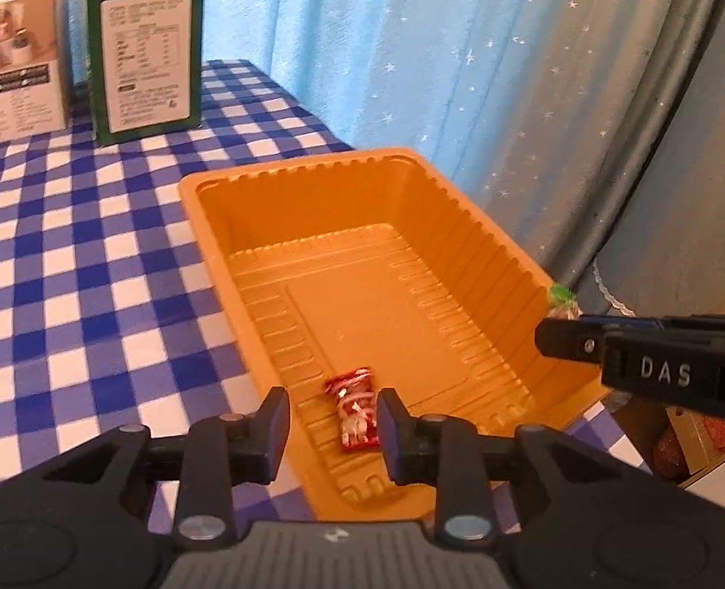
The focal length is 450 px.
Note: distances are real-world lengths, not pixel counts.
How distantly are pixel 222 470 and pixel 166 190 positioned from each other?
14.75 inches

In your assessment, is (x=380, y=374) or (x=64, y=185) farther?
(x=64, y=185)

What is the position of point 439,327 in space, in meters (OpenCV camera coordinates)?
(0.059, 0.025, 0.344)

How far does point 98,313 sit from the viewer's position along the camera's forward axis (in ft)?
0.940

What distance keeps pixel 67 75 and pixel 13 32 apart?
113 mm

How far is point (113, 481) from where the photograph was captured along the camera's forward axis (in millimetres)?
66

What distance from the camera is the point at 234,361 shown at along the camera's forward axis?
287mm

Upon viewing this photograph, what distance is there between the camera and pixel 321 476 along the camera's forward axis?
18.2 cm

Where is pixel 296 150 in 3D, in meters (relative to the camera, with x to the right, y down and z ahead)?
(-0.071, -0.157, 0.474)

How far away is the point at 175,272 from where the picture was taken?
1.084ft

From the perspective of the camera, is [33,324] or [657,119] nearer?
[33,324]

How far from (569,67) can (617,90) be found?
0.129 metres

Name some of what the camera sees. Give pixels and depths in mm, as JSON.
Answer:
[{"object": "orange plastic tray", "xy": [476, 234], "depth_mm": 344}, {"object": "red wrapped candy", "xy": [353, 407], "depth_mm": 267}, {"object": "green candy", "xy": [563, 298], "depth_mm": 213}]

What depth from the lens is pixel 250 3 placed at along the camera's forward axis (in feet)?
2.063

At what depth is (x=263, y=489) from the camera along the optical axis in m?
0.232

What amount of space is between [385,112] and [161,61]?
55.8 centimetres

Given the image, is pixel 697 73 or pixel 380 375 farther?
pixel 697 73

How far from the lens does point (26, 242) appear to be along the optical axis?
309mm
